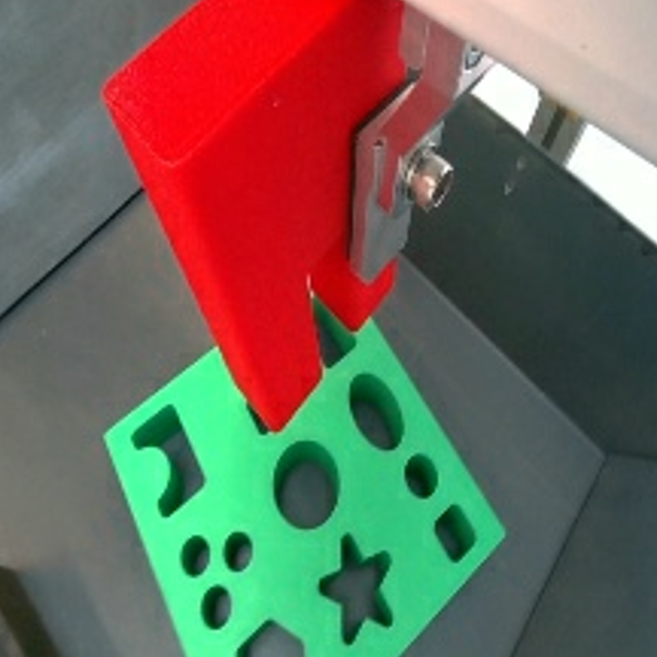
<question>Please report the distance between the lens and the spot at column 126, row 126.</question>
<answer>9.8 centimeters</answer>
<question>How far back from the lens is the spot at column 223, row 439?</question>
<answer>38.4 centimeters</answer>
<question>Need depth of the spot at column 655, row 445 from the camera.</question>
<answer>40.6 centimeters</answer>
<question>What distance separates the spot at column 655, row 445 from the spot at column 211, row 278?</question>
<answer>42.7 centimeters</answer>
<question>What distance is the spot at column 71, row 506 from the camera at?</question>
<answer>40.8 centimeters</answer>
<question>Under 50 centimeters from the camera, the spot at column 205, row 573? Yes or no?</question>
<answer>yes</answer>
<question>Is the spot at column 162, row 564 at less than 70 centimeters from the camera? Yes or no?</question>
<answer>yes</answer>
